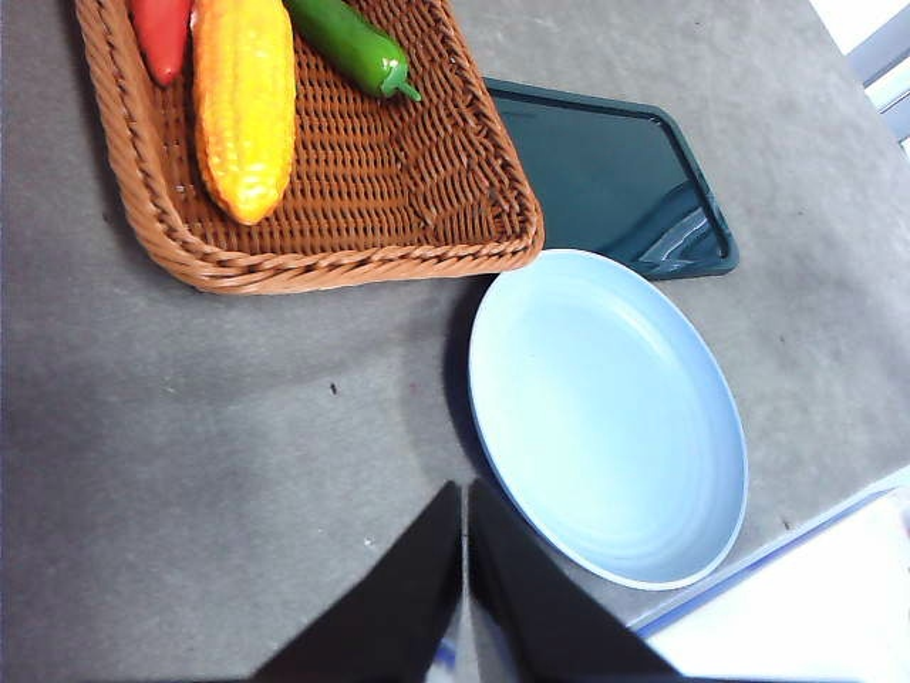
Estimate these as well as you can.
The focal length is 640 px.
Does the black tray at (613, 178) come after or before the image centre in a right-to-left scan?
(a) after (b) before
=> b
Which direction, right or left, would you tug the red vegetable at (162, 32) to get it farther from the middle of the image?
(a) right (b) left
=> b
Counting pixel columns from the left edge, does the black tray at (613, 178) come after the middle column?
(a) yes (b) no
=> a
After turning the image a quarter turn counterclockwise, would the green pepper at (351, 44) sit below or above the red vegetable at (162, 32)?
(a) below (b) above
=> b
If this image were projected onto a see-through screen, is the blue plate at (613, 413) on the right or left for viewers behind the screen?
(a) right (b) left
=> b
